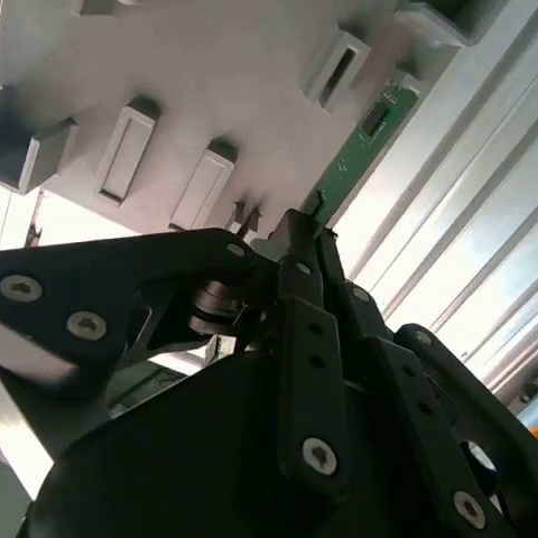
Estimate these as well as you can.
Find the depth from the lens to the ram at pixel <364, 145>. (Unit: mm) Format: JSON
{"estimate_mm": 158}
